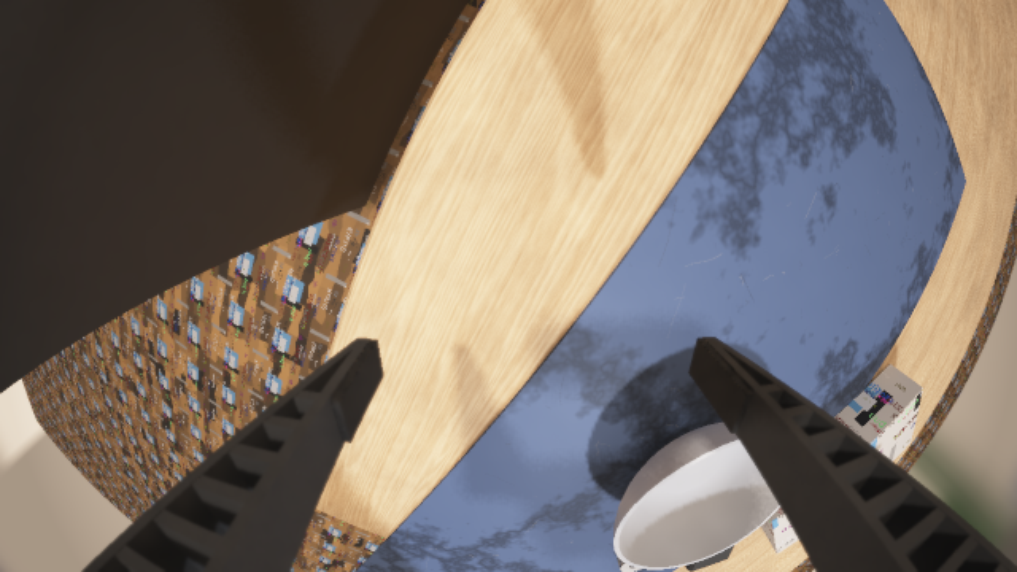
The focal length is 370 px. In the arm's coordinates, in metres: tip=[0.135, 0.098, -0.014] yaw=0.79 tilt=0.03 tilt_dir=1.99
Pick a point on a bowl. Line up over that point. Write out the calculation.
Bowl: at (692, 501)
Going straight down, the gripper lands at: (527, 281)
Offset right in the picture ≈ 0.123 m
Offset up in the picture ≈ -0.161 m
Picture right, in the arm's axes = (cos(yaw), sin(yaw)) = (cos(0.79), sin(0.79)) = (0.704, 0.710)
Picture up, in the arm's axes = (-sin(yaw), cos(yaw)) = (-0.710, 0.704)
Move = offset right × picture right + offset up × picture up = 0.123 × (0.704, 0.710) + (-0.161) × (-0.710, 0.704) = (0.201, -0.026) m
Target = tip + move = (0.135, 0.098) + (0.201, -0.026) = (0.336, 0.072) m
Distance to move = √(0.201² + (-0.026)²) = 0.203 m
Lined up before the move (within 0.02 m)? 0.203 ≥ 0.02, so no
